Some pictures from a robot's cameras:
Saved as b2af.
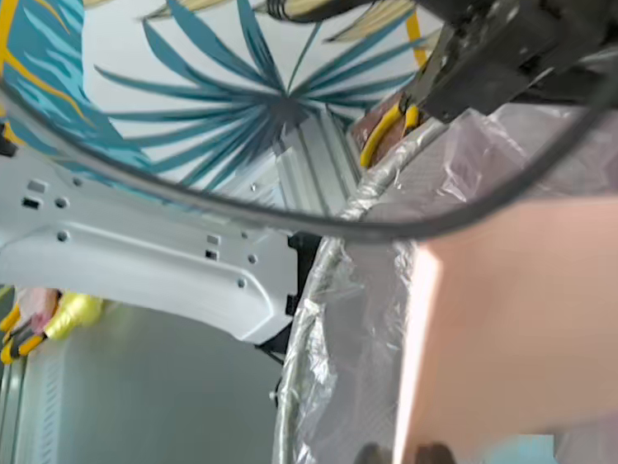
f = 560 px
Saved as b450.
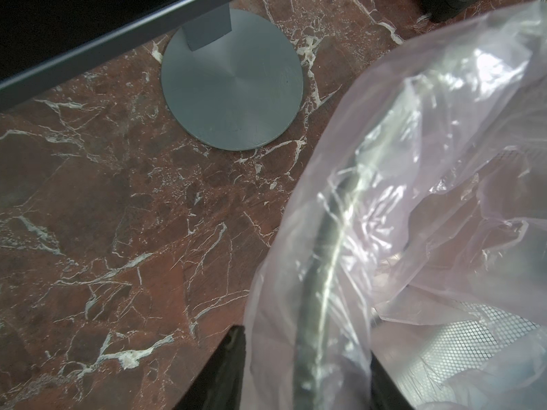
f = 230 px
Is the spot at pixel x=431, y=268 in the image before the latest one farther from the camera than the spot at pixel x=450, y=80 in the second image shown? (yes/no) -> Yes
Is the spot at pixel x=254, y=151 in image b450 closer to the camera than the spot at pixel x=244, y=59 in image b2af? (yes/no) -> Yes
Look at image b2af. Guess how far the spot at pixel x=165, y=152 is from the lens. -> 28.9 inches
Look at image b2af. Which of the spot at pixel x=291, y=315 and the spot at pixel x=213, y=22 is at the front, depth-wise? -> The spot at pixel x=291, y=315
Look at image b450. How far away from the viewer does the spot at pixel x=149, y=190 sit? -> 12.7 inches
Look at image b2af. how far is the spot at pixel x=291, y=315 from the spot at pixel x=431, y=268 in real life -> 12.7 inches
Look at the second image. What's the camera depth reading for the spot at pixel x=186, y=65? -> 12.9 inches
